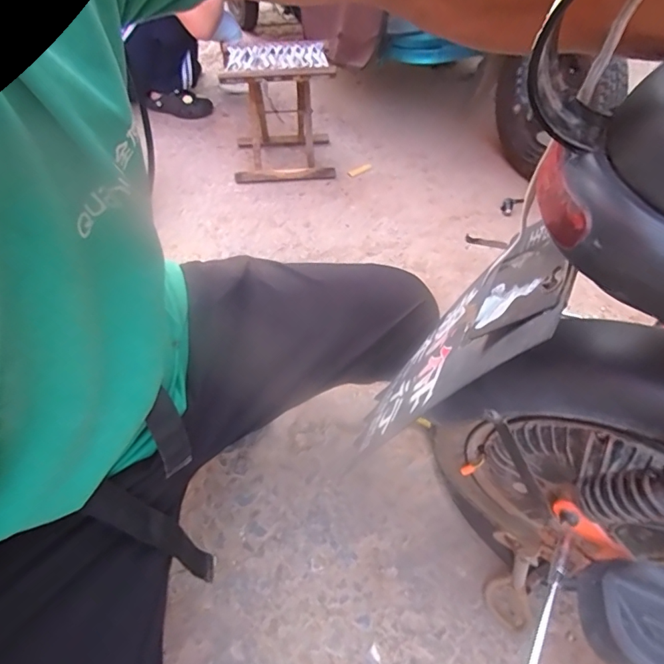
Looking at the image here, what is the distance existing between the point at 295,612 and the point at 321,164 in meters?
1.225

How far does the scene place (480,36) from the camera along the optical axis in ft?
1.037

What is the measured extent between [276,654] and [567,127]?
67.6 centimetres

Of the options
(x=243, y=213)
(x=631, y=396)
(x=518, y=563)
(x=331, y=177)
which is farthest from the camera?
(x=331, y=177)

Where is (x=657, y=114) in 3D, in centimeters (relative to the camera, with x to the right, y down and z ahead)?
(16.9, -11.3, 23.3)

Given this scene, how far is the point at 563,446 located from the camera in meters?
0.463

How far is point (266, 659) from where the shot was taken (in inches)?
23.37

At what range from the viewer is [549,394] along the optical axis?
401mm

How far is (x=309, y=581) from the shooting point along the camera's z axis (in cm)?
65.6

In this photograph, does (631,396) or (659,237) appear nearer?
(659,237)

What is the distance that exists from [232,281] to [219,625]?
47.4 centimetres

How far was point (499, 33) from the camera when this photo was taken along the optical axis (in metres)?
0.304

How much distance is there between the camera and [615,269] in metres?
0.240

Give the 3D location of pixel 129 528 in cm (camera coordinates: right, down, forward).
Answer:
(-18.3, 17.7, 40.5)

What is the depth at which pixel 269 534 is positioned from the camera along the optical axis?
27.48 inches

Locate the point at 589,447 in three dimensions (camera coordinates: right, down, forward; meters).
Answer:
(0.253, 0.114, 0.443)

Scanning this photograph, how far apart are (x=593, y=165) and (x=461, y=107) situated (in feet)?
5.834

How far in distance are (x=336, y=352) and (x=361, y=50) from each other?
3.878 feet

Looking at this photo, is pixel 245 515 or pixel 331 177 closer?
pixel 245 515

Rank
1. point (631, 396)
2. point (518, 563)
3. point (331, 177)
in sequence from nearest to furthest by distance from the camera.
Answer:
point (631, 396)
point (518, 563)
point (331, 177)

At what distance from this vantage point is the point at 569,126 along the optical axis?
0.273m

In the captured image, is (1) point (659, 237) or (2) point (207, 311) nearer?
(1) point (659, 237)

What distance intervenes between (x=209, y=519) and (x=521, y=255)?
23.87 inches
